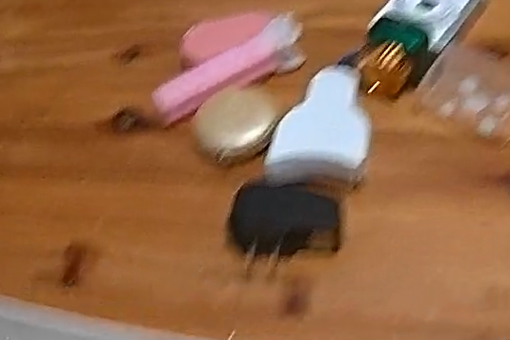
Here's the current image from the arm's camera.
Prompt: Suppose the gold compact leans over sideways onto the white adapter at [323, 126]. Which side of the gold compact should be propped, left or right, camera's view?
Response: Right

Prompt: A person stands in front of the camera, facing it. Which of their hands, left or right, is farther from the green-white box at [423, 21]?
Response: Right

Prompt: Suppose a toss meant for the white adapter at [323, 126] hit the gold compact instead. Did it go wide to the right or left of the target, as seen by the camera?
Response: Left

